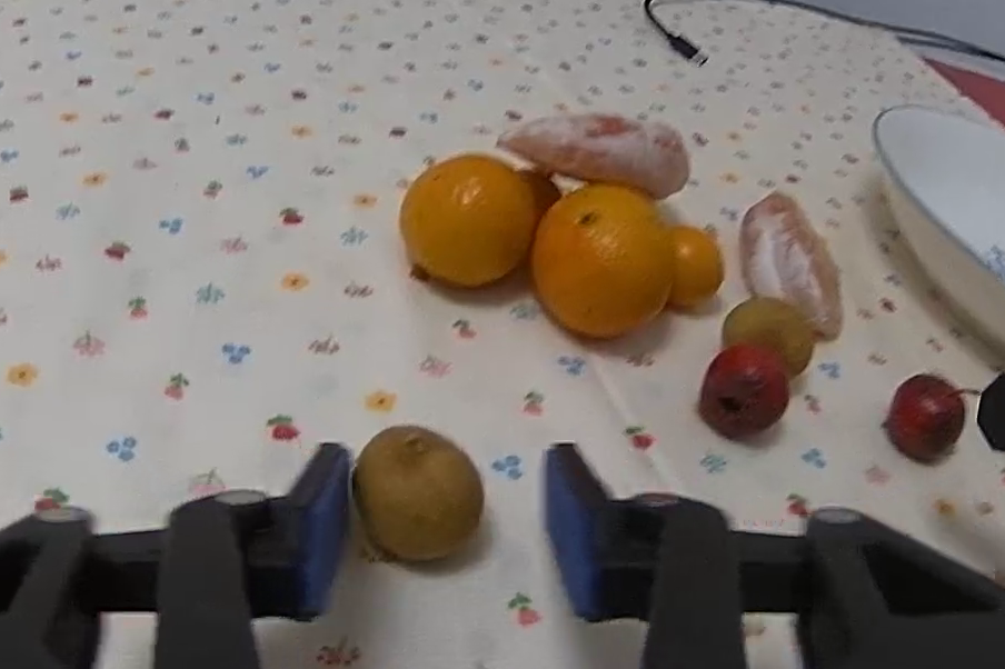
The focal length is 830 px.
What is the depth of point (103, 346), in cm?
19.4
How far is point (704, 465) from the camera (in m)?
0.200
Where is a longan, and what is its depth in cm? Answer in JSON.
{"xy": [418, 495], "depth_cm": 15.5}
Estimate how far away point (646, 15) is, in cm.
50.6
